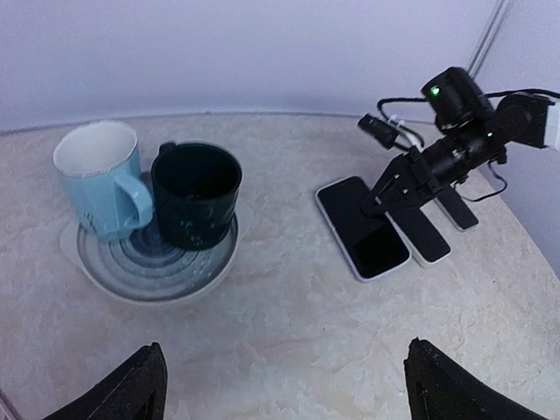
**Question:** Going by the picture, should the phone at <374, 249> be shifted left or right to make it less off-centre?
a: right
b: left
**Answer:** b

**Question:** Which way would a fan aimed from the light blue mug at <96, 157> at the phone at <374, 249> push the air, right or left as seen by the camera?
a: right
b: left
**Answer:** a

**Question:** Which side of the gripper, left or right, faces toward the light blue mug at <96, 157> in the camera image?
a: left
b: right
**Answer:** a

